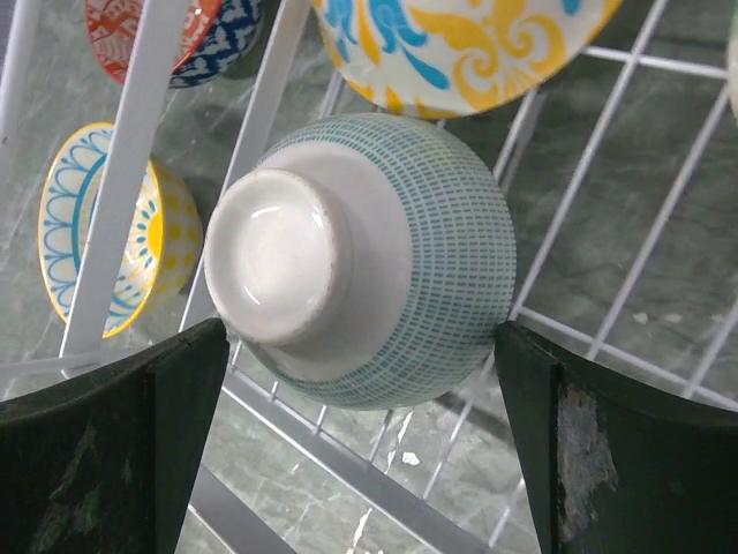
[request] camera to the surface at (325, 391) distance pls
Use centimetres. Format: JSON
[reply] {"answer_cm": 13.9}
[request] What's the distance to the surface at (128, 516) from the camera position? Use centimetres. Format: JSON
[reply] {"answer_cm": 8.8}
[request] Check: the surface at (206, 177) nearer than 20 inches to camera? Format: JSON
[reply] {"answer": true}
